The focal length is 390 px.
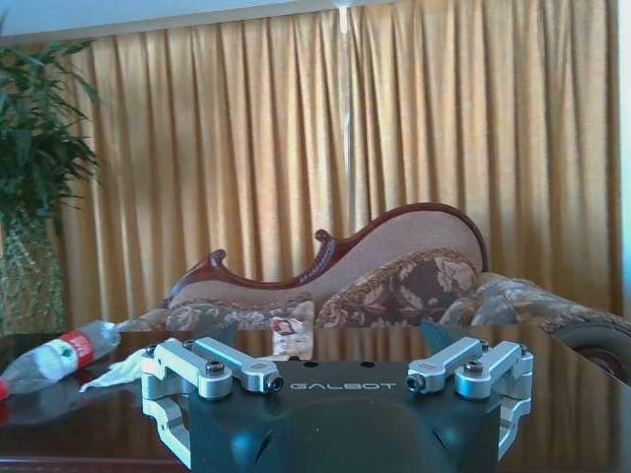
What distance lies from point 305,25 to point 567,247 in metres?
2.168

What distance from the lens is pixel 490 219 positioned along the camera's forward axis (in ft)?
7.951

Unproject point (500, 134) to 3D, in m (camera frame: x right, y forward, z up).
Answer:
(1.172, 2.391, 0.650)

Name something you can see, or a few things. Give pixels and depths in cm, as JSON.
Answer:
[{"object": "bottle", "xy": [57, 358], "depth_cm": 60.6}]

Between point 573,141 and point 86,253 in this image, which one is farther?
point 86,253

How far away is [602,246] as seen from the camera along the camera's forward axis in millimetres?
2336

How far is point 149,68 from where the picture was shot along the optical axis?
8.447ft

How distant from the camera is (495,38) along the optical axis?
236.4 cm

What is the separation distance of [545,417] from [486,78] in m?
2.425

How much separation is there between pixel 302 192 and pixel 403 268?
3.441 ft

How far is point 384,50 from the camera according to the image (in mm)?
2437

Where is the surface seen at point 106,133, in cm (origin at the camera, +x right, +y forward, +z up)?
(-140.6, 263.0, 72.3)

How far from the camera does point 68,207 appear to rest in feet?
8.757

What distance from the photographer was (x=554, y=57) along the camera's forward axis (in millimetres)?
2337

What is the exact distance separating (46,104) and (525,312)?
245.1 centimetres

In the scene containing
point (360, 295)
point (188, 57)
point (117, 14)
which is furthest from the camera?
point (188, 57)

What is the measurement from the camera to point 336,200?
249.1cm

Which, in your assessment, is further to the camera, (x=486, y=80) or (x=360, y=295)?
(x=486, y=80)
